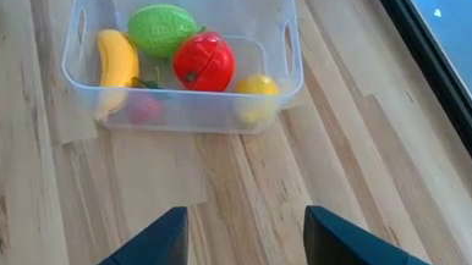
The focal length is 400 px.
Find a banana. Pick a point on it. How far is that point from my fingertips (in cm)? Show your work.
Where the fingertips would meet: at (250, 223), depth: about 10.9 cm
Banana: at (115, 48), depth: about 37.9 cm
Forward = object depth - fingertip depth = 37.9 - 10.9 = 27.0 cm
Right of the fingertips: about -10.3 cm
Down from the fingertips: about -12.3 cm
Straight-line distance = sqrt(forward^2 + right^2 + down^2) = sqrt(27.0^2 + (-10.3)^2 + (-12.3)^2) = 31.4 cm
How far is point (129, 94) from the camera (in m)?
0.318
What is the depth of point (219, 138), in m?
0.391
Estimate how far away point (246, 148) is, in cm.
39.0
